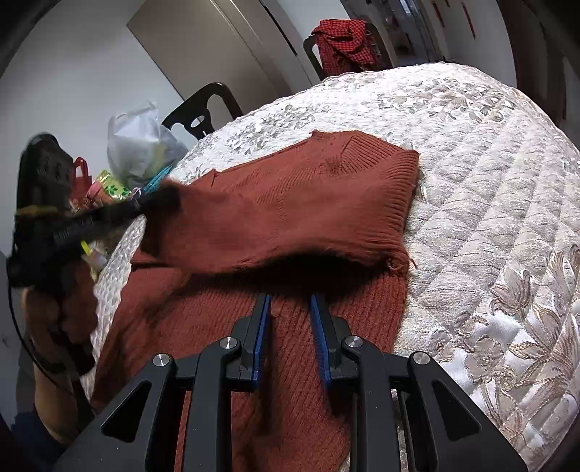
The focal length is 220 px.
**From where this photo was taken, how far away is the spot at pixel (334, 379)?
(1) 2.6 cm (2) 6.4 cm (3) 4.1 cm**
2

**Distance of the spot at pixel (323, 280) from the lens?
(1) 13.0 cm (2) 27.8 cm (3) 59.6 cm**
1

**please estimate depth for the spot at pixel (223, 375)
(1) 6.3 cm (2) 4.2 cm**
1

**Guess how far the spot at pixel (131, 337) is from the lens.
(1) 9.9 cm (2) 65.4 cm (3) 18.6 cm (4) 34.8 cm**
3

